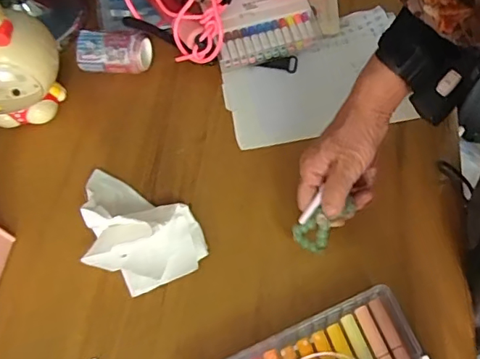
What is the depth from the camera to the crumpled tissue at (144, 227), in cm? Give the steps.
Opposite edges: (80, 208), (205, 259)
Real size across the line of sight ≈ 13.9 cm
Size in the image = √((205 - 80)² + (259 - 208)²) = 135 px
Focal length ≈ 500 px
Depth = focal length · real size / size in the image = 500 · 13.9 / 135 = 51.5 cm
